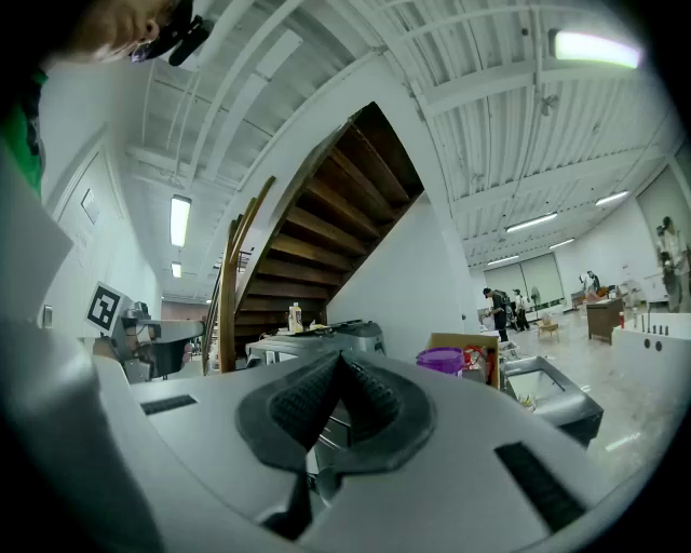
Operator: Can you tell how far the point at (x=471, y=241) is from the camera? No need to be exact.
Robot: 11 feet.
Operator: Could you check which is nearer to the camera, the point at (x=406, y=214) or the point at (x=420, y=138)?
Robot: The point at (x=420, y=138).
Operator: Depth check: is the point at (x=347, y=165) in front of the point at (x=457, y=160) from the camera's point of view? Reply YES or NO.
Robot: YES.
